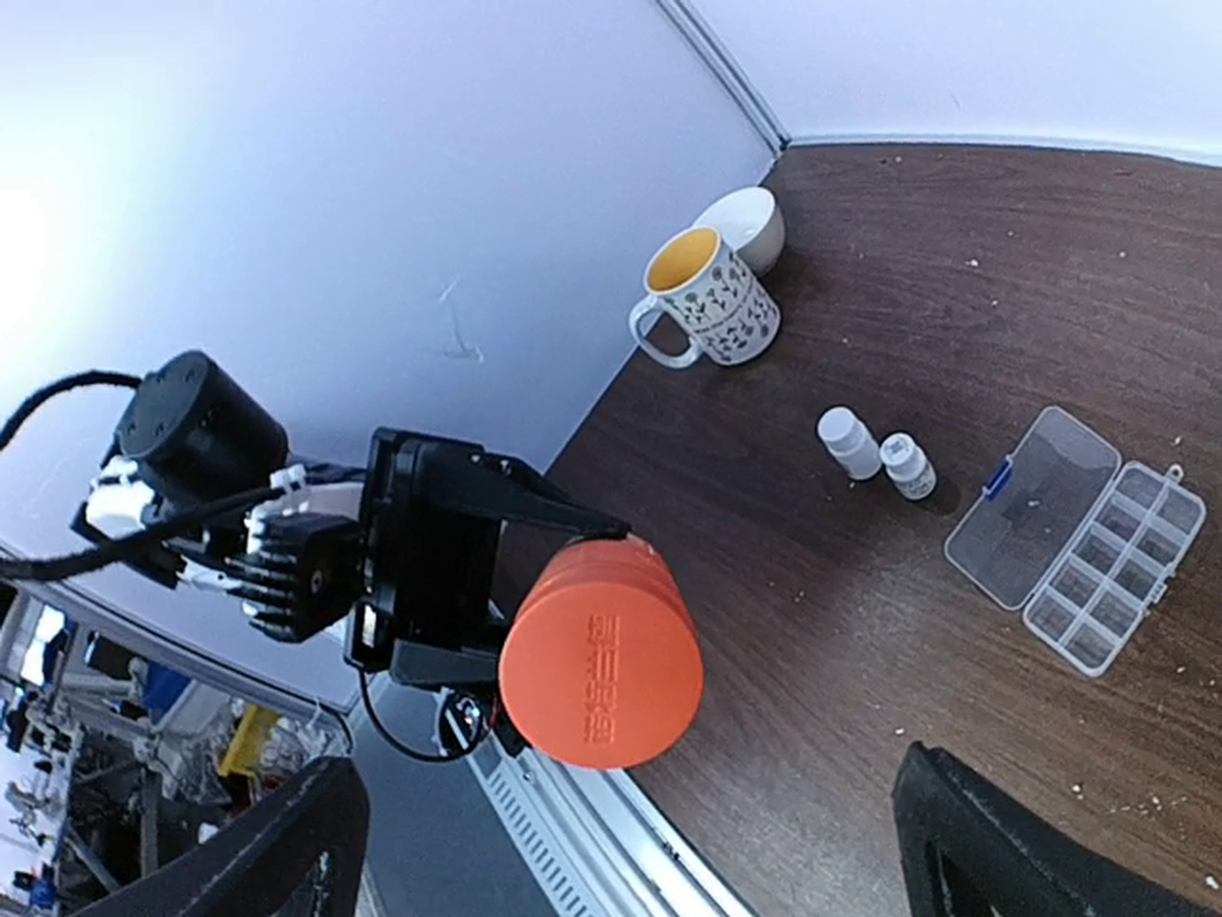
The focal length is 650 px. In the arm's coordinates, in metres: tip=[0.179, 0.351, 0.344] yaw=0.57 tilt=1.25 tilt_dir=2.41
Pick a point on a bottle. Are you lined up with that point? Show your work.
Bottle: pixel (846, 438)
Where the gripper would land if it went straight down: (999, 847)
Error right in the image: about -0.015 m
Error up in the image: about 0.286 m
Image right, in the arm's axes = (cos(yaw), sin(yaw)) = (cos(0.57), sin(0.57)) = (0.842, 0.540)
Image up, in the arm's axes = (-sin(yaw), cos(yaw)) = (-0.540, 0.842)
Move = error right * image right + error up * image up = -0.015 * (0.842, 0.540) + 0.286 * (-0.540, 0.842) = (-0.167, 0.233) m
Goal = tip + move = (0.179, 0.351) + (-0.167, 0.233) = (0.012, 0.584) m
Length of the move = sqrt((-0.167)^2 + 0.233^2) = 0.287 m
Lined up (within 0.02 m)? 0.287 >= 0.02, so no
